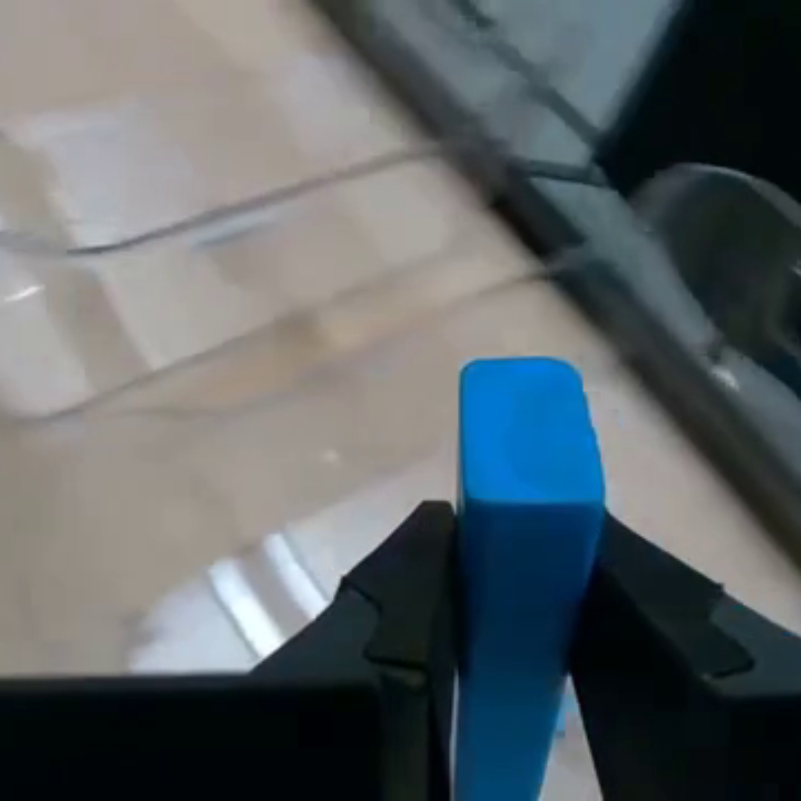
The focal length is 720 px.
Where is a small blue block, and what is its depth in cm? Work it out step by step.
Pixel: (532, 470)
Endpoints: (462, 579), (587, 580)
Span in pixels = sqrt((587 - 462)^2 + (580 - 579)^2) = 125 px
Real span ≈ 1.4 cm
Depth = focal length * real span / span in pixels = 720 * 1.4 / 125 = 8.1 cm
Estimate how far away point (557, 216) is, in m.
0.357
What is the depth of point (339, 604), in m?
0.071
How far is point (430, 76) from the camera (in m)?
0.385
